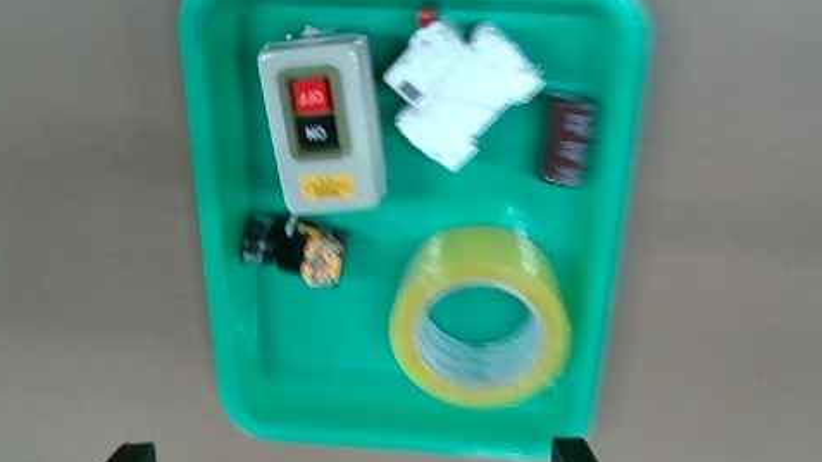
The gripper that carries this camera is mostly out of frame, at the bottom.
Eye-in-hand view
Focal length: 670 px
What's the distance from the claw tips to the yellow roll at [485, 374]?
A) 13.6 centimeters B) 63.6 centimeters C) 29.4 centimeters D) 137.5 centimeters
C)

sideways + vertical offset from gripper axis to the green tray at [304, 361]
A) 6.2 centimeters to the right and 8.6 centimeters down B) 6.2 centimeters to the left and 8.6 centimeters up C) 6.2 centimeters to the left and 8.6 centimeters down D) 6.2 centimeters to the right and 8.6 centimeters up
C)

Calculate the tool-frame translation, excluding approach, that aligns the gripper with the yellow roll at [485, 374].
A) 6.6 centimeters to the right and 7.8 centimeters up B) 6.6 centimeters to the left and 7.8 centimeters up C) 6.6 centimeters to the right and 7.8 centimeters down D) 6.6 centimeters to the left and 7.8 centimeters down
C)

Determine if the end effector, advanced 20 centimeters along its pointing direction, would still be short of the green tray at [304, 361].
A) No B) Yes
B)

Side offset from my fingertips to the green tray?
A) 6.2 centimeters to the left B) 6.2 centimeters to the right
A)

